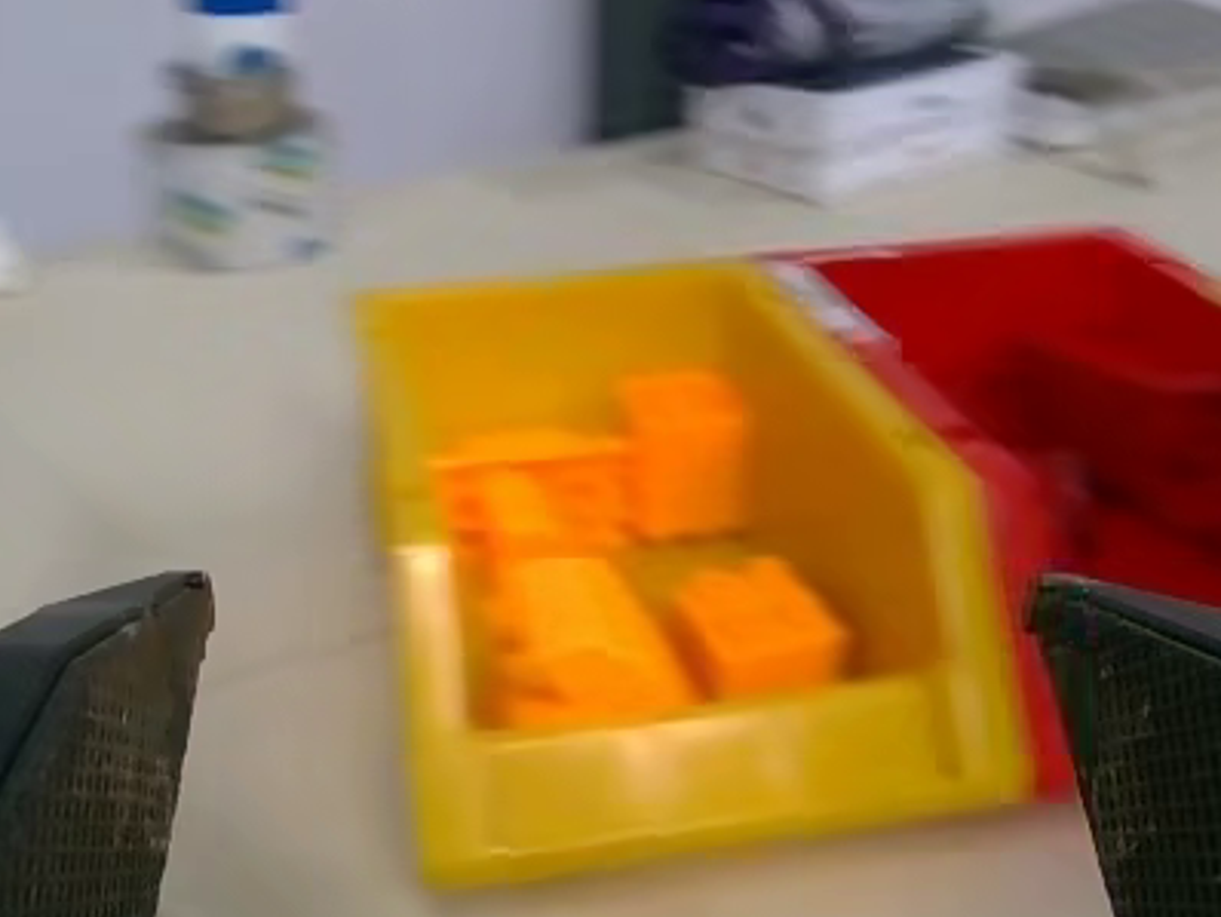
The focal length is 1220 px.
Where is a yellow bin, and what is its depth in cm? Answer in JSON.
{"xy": [860, 495], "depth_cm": 27.5}
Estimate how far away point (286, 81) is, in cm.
56.6
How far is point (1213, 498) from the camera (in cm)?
30.5
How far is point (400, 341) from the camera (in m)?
0.344
